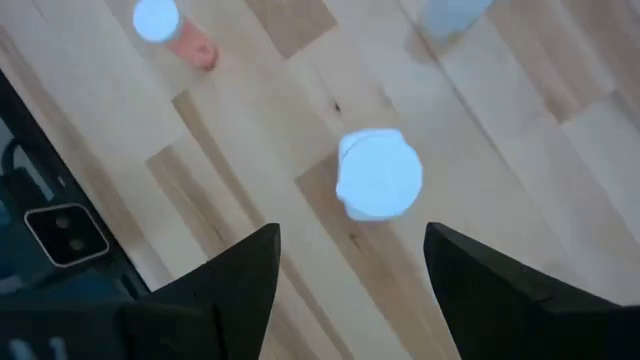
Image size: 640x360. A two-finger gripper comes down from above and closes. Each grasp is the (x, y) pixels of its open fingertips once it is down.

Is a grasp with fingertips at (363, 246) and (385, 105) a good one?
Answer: Yes

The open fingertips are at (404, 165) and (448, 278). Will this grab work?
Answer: No

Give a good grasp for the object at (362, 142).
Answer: [[350, 231], [396, 121]]

